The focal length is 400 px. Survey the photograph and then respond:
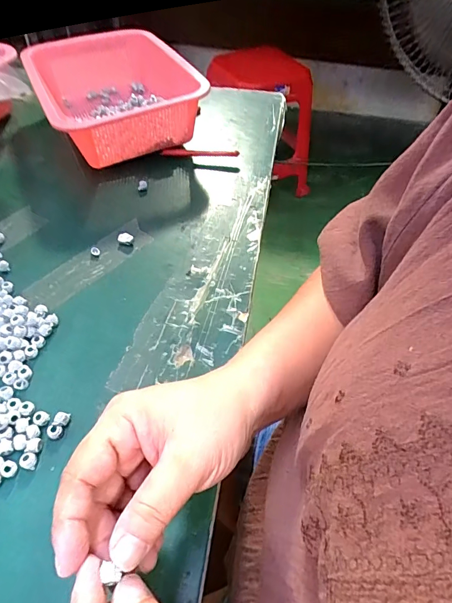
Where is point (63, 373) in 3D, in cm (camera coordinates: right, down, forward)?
(-13.3, 5.9, 32.5)

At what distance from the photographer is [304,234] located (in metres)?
1.517

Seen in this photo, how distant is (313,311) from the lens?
11.37 inches

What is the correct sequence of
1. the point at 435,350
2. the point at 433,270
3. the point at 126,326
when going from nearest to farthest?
the point at 435,350 < the point at 433,270 < the point at 126,326

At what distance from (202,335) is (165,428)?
0.157 m

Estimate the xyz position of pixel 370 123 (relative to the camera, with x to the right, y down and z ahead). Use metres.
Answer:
(0.684, -0.839, 1.874)

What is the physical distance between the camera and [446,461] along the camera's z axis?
0.140 m

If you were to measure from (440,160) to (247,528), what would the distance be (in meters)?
0.297

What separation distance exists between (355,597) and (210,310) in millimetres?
253

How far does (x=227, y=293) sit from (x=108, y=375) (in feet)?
0.433

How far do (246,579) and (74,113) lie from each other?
603 mm

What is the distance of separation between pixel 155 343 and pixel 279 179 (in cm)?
126.3

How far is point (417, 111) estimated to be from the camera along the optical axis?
204.0 cm

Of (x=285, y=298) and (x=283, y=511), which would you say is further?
(x=285, y=298)

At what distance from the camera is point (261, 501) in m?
0.318

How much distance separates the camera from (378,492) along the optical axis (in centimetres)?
15.4

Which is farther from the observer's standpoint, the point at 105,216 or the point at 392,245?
the point at 105,216

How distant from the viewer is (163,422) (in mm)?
200

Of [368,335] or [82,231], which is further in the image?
[82,231]

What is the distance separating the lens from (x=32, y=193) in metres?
0.464

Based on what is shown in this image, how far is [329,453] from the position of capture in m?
0.182

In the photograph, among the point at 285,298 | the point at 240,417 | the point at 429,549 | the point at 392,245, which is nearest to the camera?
the point at 429,549

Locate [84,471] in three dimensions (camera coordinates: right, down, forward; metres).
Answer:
(-0.066, 0.079, 0.185)
